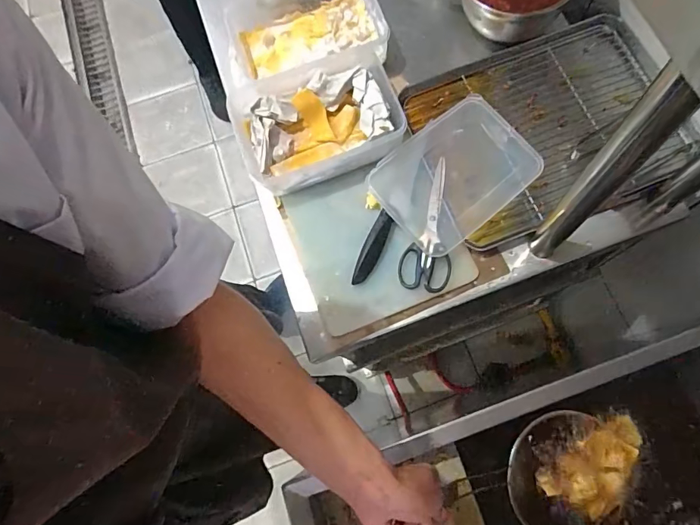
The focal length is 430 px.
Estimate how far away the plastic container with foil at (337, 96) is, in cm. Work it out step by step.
Opposite edges: (241, 151), (401, 106)
Real size: about 25.7 cm
Size in the image = sqrt((401 - 241)^2 + (151 - 106)^2) = 166 px
Depth = focal length * real size / size in the image = 430 * 25.7 / 166 = 66.6 cm
